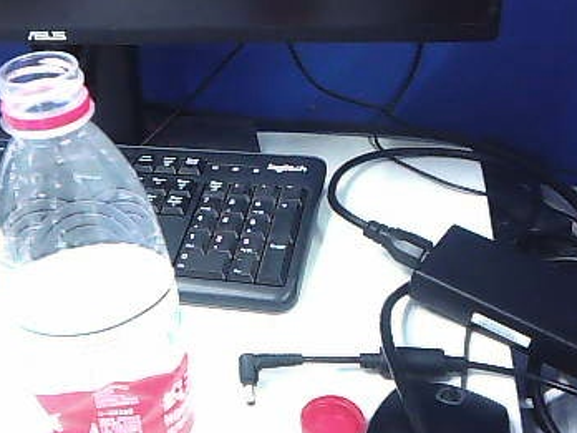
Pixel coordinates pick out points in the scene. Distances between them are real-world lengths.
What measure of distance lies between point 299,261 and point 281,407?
11.1cm

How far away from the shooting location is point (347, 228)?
1.838 feet

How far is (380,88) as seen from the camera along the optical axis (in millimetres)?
685

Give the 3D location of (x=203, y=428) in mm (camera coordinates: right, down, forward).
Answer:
(-46, 115, 410)

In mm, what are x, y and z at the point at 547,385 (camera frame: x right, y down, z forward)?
(139, 91, 429)

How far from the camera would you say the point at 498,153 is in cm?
66.3

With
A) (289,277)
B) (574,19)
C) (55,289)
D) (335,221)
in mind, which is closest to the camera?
(55,289)

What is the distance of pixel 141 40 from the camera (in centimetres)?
52.5

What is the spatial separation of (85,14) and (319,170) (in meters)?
0.206

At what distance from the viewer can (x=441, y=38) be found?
0.496 metres

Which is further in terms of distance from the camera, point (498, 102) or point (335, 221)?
point (498, 102)

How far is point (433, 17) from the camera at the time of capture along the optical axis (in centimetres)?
48.8

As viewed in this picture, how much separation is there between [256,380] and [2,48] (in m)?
0.463

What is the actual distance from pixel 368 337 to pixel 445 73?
296 mm

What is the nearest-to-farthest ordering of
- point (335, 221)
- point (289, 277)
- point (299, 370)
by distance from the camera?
1. point (299, 370)
2. point (289, 277)
3. point (335, 221)

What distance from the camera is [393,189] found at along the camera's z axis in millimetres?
607

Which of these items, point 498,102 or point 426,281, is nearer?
point 426,281

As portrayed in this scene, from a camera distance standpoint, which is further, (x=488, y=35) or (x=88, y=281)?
(x=488, y=35)

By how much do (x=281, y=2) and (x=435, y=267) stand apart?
0.197m

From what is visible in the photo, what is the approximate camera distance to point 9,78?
24.2 centimetres

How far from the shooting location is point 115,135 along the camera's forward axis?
62.0 cm

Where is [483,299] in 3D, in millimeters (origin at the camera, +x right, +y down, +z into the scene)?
(112, 48, 456)

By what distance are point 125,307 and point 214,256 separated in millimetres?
210
